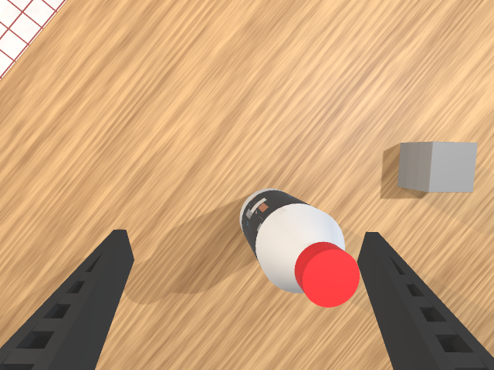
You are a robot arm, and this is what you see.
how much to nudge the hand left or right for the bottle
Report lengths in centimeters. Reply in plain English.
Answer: 2.9 centimeters to the right, roughly.
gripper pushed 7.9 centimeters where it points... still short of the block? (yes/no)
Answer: Yes
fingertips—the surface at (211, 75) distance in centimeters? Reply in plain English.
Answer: I'd put it at 19.7 centimeters.
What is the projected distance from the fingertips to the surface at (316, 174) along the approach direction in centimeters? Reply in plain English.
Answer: Roughly 16.7 centimeters.
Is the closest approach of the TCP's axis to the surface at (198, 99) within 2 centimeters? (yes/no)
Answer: No
